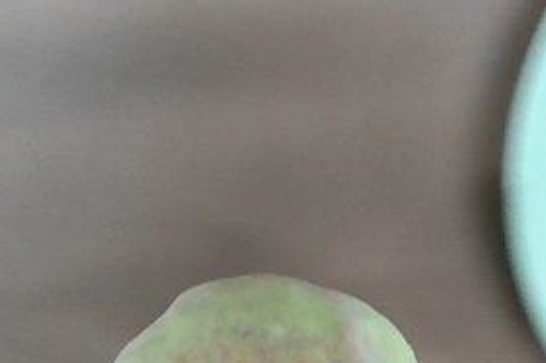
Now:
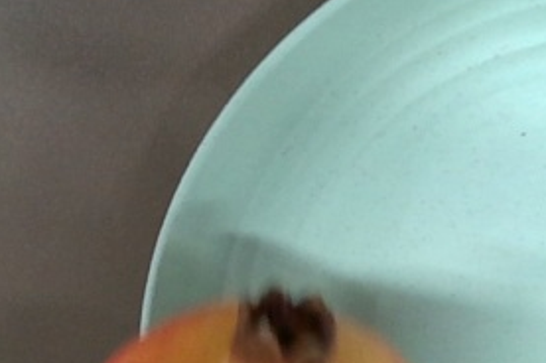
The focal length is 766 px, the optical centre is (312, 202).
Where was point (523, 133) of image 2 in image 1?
out of view
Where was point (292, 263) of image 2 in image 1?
out of view
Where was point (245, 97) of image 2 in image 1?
out of view
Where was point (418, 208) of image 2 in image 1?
out of view
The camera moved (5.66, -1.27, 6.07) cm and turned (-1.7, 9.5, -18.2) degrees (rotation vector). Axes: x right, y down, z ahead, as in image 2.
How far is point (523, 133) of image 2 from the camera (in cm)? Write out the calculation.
In image 1: out of view, so can't triangulate
Depth ≈ 17.9 cm
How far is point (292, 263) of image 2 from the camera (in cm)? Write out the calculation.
In image 1: out of view, so can't triangulate
Depth ≈ 18.9 cm
